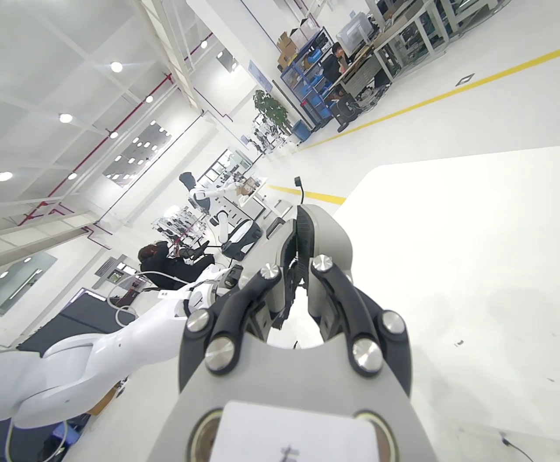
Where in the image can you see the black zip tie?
(298, 181)

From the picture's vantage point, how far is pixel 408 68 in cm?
322.5

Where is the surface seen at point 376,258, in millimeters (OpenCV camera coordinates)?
(185, 100, 455)

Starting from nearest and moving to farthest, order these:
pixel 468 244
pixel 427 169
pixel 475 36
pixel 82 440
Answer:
pixel 468 244, pixel 427 169, pixel 475 36, pixel 82 440

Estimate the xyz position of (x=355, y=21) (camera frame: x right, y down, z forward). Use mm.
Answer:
(997, -3285, 3295)

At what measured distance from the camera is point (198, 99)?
583.1 centimetres

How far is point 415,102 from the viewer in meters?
2.333

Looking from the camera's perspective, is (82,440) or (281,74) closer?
(82,440)

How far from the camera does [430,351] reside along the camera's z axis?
0.927 feet

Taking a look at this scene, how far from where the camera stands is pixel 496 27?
211.6 cm

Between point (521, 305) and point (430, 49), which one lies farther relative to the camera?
point (430, 49)

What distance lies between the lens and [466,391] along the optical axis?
0.772 feet

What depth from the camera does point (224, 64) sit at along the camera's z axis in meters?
5.743

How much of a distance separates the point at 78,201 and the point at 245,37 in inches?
238.82

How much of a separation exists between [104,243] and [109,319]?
3.141 metres

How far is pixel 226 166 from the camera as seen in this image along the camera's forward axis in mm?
5930

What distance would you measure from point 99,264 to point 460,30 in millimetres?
8812

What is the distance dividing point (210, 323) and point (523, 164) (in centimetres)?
54.7
